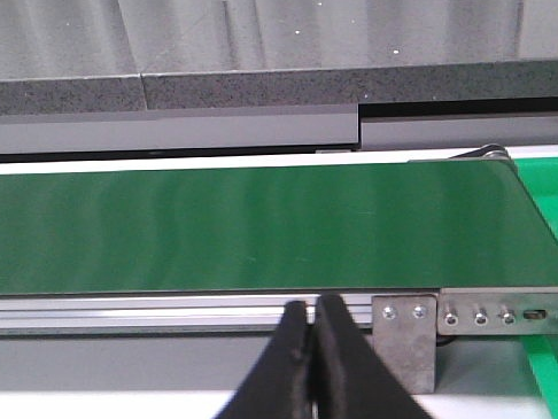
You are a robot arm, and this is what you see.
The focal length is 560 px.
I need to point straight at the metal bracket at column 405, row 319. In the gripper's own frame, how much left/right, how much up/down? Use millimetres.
right by 47, down by 100

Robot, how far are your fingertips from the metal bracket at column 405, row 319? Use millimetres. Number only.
192

